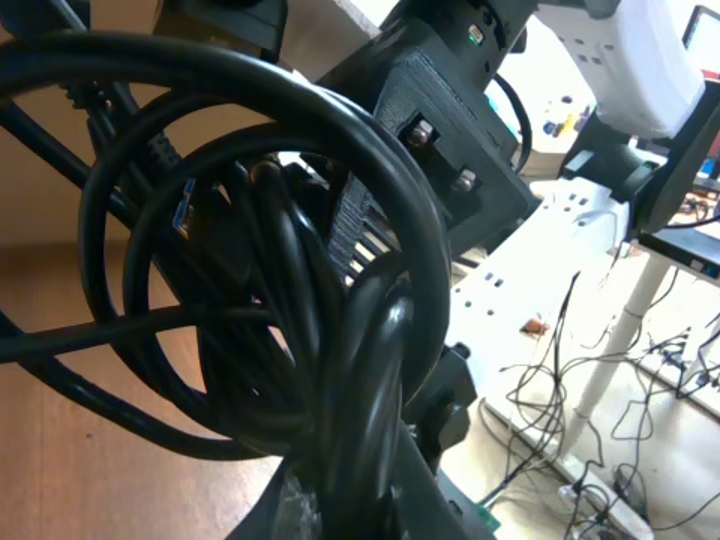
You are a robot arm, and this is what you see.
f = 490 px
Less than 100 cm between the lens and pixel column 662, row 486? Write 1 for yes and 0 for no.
0

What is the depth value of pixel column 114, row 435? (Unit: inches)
Approximately 17.7 in

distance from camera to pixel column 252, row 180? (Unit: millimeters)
Approximately 101 mm

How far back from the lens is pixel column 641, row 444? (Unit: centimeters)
Approximately 177.9 cm

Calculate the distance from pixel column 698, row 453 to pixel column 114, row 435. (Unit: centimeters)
Approximately 208.0 cm

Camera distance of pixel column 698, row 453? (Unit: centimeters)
Approximately 179.4 cm

